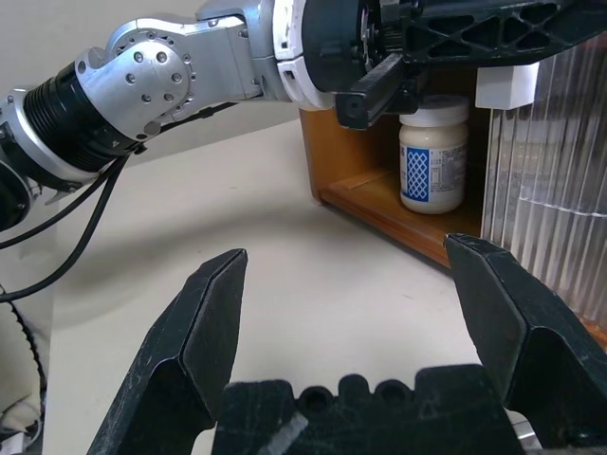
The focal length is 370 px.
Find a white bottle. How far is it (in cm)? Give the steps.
Position in the image: (432, 133)
Endpoints: (430, 213), (435, 95)
Apparent span = √((435 − 430)² + (213 − 95)²) = 118 px
Actual span ≈ 9.0 cm
Depth = focal length × actual span / apparent span = 370 × 9.0 / 118 = 28.2 cm
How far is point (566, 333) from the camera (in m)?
0.063
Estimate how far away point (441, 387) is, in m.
0.061
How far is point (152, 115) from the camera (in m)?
0.202
